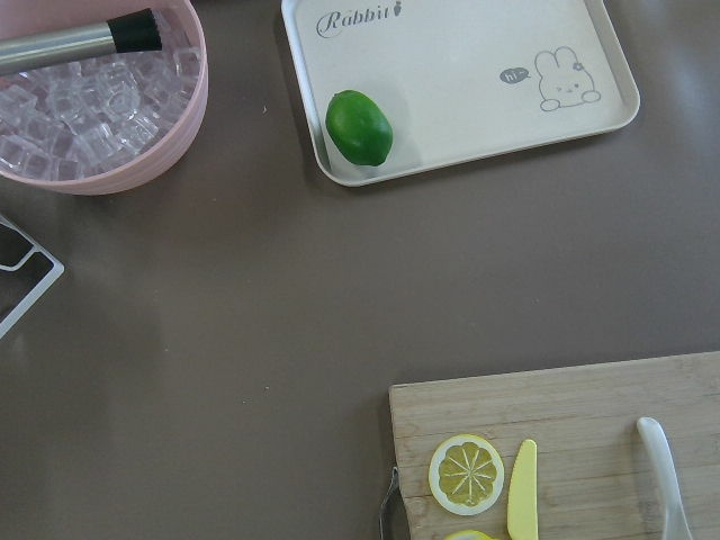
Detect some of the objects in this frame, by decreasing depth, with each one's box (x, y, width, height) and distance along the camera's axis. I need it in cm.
1. white rabbit tray: [282, 0, 358, 186]; 48.9 cm
2. green lime: [325, 90, 68, 76]; 43.1 cm
3. clear ice cube: [173, 47, 27, 31]; 42.3 cm
4. pink bowl: [0, 0, 208, 195]; 41.9 cm
5. clear ice cube: [102, 84, 39, 38]; 41.3 cm
6. clear ice cube: [47, 86, 36, 34]; 41.1 cm
7. clear ice cube: [0, 84, 37, 43]; 40.7 cm
8. clear ice cube: [18, 110, 44, 37]; 40.6 cm
9. metal muddler: [0, 9, 162, 66]; 40.6 cm
10. clear ice cube: [116, 115, 43, 40]; 40.4 cm
11. clear ice cube: [46, 125, 28, 34]; 40.4 cm
12. clear ice cube: [74, 124, 48, 41]; 40.1 cm
13. wooden cutting board: [390, 352, 330, 188]; 40.1 cm
14. clear ice cube: [51, 159, 32, 22]; 40.0 cm
15. clear ice cube: [21, 152, 30, 28]; 40.0 cm
16. clear ice cube: [0, 135, 27, 37]; 39.8 cm
17. lemon slice: [429, 434, 75, 81]; 39.8 cm
18. white plastic spoon: [637, 417, 56, 123]; 39.7 cm
19. yellow knife: [507, 439, 31, 101]; 39.2 cm

